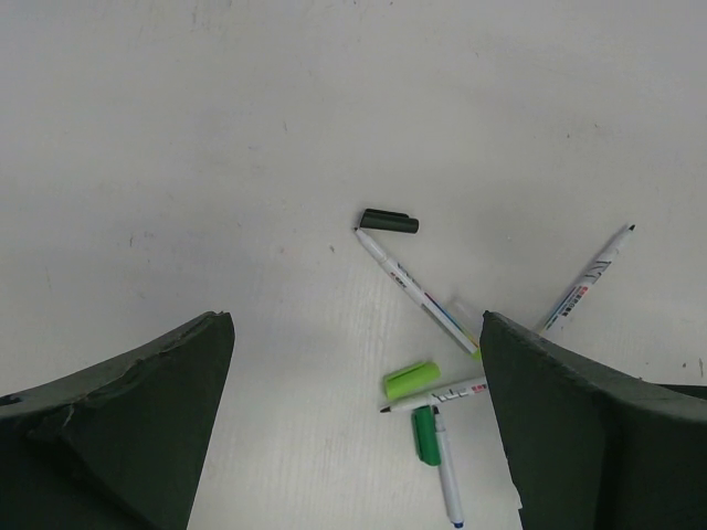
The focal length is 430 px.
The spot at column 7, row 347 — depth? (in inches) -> about 10.6 in
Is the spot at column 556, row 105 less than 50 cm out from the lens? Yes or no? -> yes
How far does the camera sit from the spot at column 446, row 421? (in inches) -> about 12.4 in
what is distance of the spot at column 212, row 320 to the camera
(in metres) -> about 0.133 m
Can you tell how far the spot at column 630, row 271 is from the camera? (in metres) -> about 0.346 m
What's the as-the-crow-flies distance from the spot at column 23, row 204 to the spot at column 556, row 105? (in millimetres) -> about 386 mm
